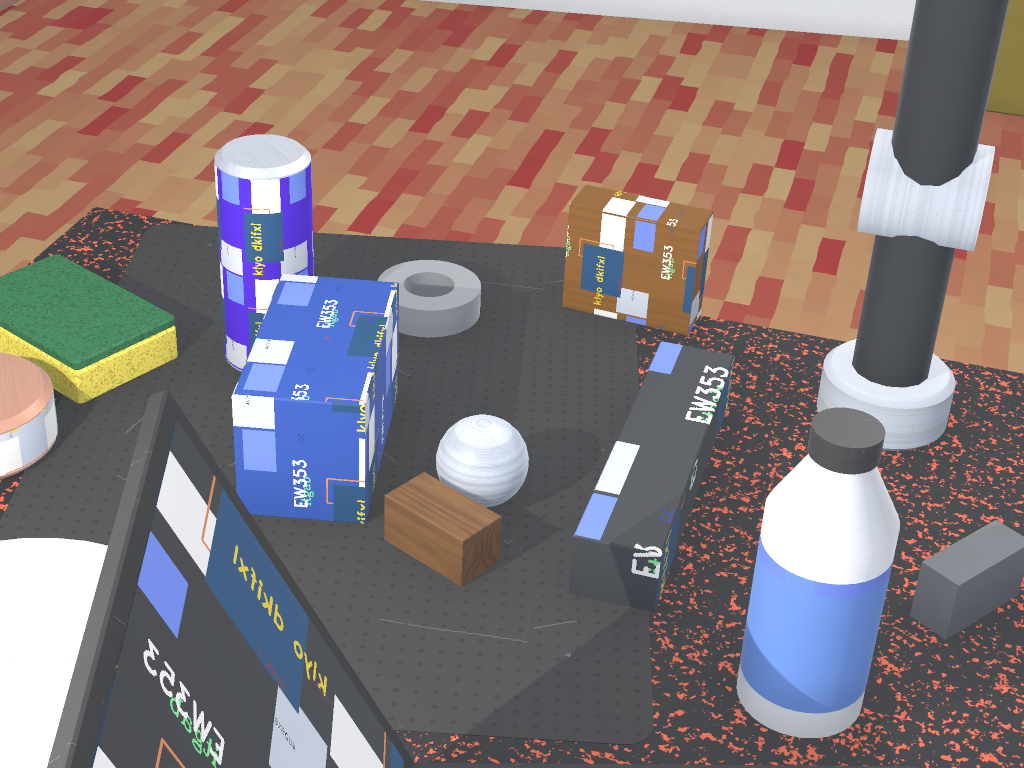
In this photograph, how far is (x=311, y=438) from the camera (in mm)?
821

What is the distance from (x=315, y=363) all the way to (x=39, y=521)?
0.530 ft

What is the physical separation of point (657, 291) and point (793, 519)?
1.151 feet

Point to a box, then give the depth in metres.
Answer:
[636, 259], 1.010 metres

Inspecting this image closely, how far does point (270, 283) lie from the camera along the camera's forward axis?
92.4 cm

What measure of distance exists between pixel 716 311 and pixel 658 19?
4.353ft

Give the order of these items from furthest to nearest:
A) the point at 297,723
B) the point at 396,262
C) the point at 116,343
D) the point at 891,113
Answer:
the point at 891,113 > the point at 396,262 > the point at 116,343 > the point at 297,723

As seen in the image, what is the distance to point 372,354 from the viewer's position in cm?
84.9

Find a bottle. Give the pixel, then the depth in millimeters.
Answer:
(820,582), 686 millimeters

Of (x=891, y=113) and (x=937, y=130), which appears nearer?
(x=937, y=130)

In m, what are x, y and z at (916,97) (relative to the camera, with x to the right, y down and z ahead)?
(0.202, -0.143, 0.823)

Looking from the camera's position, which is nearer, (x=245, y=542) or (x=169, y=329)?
(x=245, y=542)

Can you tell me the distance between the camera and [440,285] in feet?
3.421

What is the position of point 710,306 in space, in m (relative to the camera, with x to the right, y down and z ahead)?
(0.317, -0.124, 2.634)

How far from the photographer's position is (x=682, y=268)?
1002mm

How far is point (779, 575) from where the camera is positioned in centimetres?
69.7

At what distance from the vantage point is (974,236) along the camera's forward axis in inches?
33.67

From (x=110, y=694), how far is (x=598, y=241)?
0.596 m

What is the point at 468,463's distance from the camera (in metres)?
0.835
